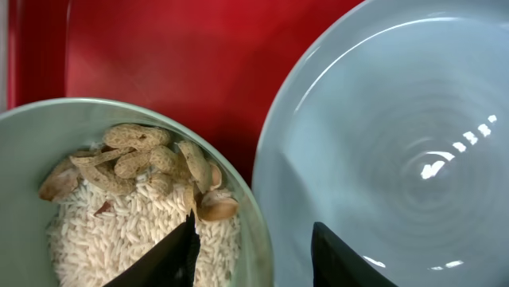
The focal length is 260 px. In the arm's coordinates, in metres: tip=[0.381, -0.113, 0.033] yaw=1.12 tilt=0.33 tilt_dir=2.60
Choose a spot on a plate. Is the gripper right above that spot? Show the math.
Plate: pixel (382, 155)
Spot straight below the gripper: (251, 223)
Offset right in the picture ~ 0.066 m
Offset up in the picture ~ 0.025 m
Picture right, in the arm's axes = (cos(yaw), sin(yaw)) = (cos(1.12), sin(1.12)) = (0.436, 0.900)
Picture up, in the arm's axes = (-sin(yaw), cos(yaw)) = (-0.900, 0.436)
Move = offset right * picture right + offset up * picture up = 0.066 * (0.436, 0.900) + 0.025 * (-0.900, 0.436) = (0.006, 0.070) m
New position = tip + move = (0.381, -0.113) + (0.006, 0.070) = (0.387, -0.043) m
Distance to move = sqrt(0.006**2 + 0.070**2) = 0.070 m
Lined up (within 0.02 m)? 0.070 >= 0.02, so no
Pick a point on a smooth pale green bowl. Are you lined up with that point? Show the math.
Smooth pale green bowl: pixel (52, 127)
Spot straight below the gripper: (251, 223)
Offset right in the picture ~ -0.080 m
Offset up in the picture ~ 0.039 m
Picture right, in the arm's axes = (cos(yaw), sin(yaw)) = (cos(1.12), sin(1.12)) = (0.436, 0.900)
Picture up, in the arm's axes = (-sin(yaw), cos(yaw)) = (-0.900, 0.436)
Move = offset right * picture right + offset up * picture up = -0.080 * (0.436, 0.900) + 0.039 * (-0.900, 0.436) = (-0.070, -0.055) m
New position = tip + move = (0.381, -0.113) + (-0.070, -0.055) = (0.311, -0.168) m
Distance to move = sqrt((-0.070)**2 + (-0.055)**2) = 0.089 m
Lined up (within 0.02 m)? 0.089 >= 0.02, so no
